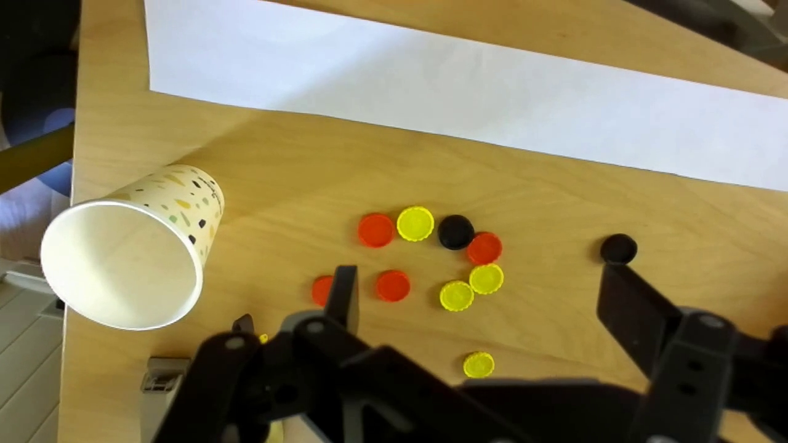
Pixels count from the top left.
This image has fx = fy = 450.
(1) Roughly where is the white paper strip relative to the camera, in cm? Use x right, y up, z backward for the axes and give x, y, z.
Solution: (-10.9, 12.3, -32.6)
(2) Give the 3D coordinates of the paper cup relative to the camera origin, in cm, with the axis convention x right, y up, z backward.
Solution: (-18.9, -1.3, -31.9)
